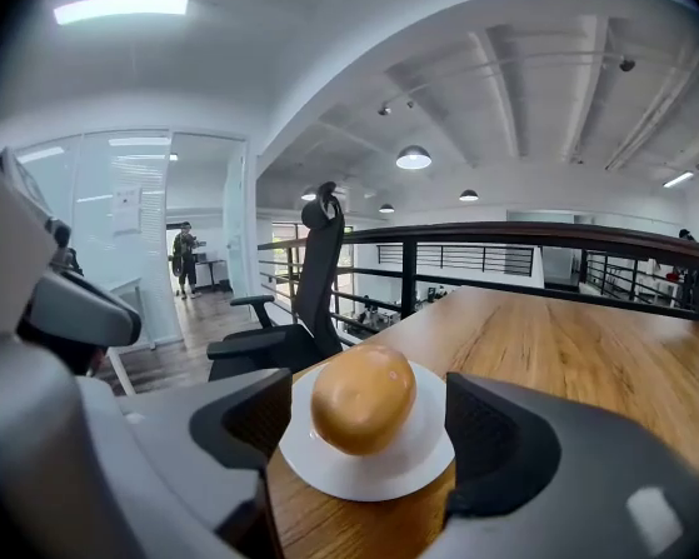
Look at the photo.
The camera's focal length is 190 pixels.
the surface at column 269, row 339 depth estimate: 54.7 cm.
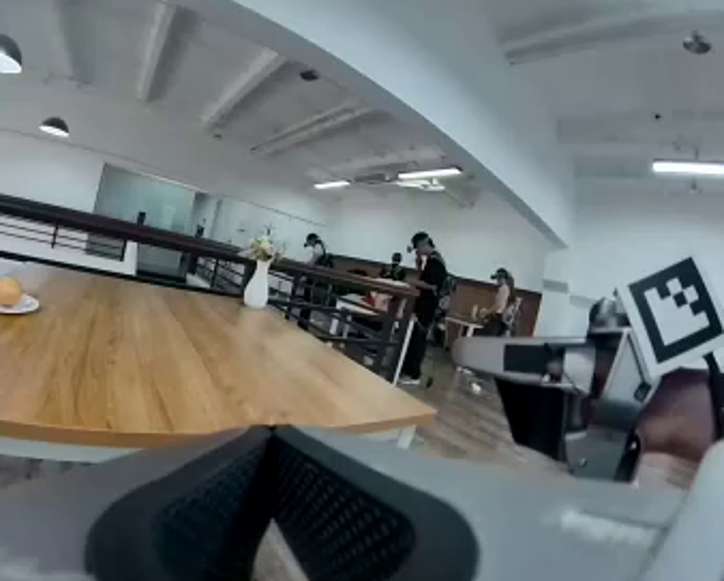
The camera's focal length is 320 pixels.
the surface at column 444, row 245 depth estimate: 601.2 cm.
